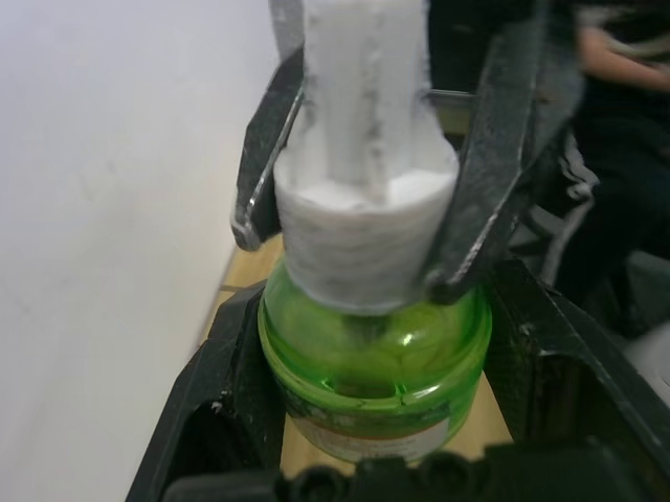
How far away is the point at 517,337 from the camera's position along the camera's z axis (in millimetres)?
64

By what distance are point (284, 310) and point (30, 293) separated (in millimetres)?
236

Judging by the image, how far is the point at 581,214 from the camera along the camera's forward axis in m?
0.90

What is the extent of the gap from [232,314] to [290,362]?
0.050 feet

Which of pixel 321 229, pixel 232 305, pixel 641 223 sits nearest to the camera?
pixel 321 229

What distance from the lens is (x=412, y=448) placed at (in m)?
0.07

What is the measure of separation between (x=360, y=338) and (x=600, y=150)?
3.410 ft

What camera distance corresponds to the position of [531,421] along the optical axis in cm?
6.4

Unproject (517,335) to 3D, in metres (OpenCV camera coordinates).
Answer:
(0.028, 0.013, 0.064)

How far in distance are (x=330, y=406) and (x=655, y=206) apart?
3.470 ft

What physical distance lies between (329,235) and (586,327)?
0.142 feet

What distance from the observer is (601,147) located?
2.930 ft

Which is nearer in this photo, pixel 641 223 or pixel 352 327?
pixel 352 327

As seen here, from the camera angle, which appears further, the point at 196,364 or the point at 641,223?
the point at 641,223

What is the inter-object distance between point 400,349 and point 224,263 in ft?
1.46

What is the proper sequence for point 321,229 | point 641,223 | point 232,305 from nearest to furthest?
point 321,229, point 232,305, point 641,223

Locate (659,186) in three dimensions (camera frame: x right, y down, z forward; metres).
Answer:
(0.691, -0.135, 0.866)

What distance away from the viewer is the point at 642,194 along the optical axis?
866 mm

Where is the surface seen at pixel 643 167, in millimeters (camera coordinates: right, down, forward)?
(663, -177, 873)

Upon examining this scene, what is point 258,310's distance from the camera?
0.245 feet

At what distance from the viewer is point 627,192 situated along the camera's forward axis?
87.0 centimetres

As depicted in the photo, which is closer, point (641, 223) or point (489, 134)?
point (489, 134)

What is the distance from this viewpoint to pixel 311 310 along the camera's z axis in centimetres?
6.4
